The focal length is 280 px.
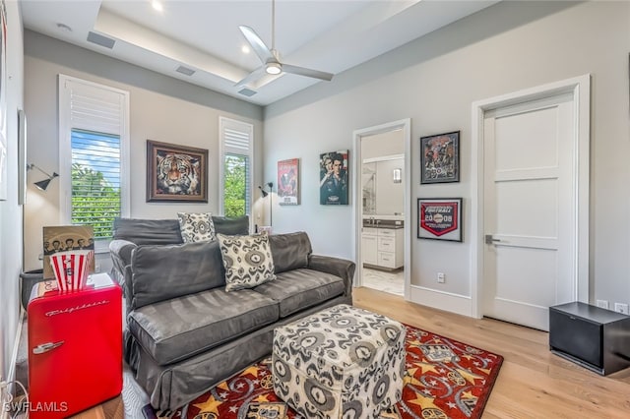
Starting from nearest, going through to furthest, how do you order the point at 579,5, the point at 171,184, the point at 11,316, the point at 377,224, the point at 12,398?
the point at 12,398 < the point at 11,316 < the point at 579,5 < the point at 171,184 < the point at 377,224

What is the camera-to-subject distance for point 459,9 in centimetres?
299

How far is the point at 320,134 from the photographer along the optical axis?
4.78m

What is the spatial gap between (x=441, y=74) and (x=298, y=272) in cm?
284

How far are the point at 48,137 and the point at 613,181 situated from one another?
591cm

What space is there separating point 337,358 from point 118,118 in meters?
4.41

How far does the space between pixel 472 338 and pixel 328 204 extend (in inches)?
107

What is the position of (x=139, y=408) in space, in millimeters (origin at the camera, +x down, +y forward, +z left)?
(1190, 1693, 1049)

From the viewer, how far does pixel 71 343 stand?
1.60 metres

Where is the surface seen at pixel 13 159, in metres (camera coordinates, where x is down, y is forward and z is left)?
(-0.37, 2.10, 2.23)

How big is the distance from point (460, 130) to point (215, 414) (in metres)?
3.43

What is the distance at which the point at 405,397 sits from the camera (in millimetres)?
1795

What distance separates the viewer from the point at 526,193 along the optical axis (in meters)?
2.88

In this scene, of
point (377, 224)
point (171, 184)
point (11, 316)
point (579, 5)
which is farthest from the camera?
point (377, 224)

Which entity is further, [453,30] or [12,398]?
[453,30]

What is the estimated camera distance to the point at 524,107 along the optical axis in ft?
9.45

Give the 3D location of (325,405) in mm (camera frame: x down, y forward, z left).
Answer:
(1026, 1481, -54)

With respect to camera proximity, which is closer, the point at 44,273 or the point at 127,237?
the point at 44,273

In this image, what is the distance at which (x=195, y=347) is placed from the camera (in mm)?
1771

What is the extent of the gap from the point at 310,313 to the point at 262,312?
57 centimetres

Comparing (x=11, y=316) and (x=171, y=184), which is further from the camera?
(x=171, y=184)

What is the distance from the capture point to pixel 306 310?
2.58m

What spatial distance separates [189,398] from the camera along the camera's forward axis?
1.73 metres
